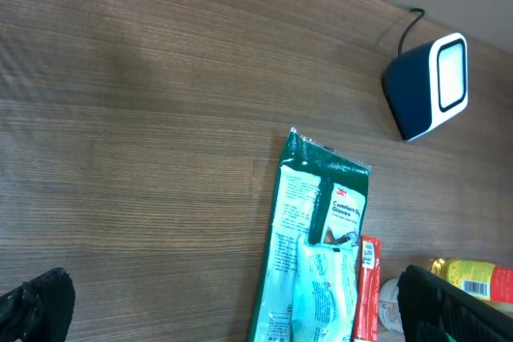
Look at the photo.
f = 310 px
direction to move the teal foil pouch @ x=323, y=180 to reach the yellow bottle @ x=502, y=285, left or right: right
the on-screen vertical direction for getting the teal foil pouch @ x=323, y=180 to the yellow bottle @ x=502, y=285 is down
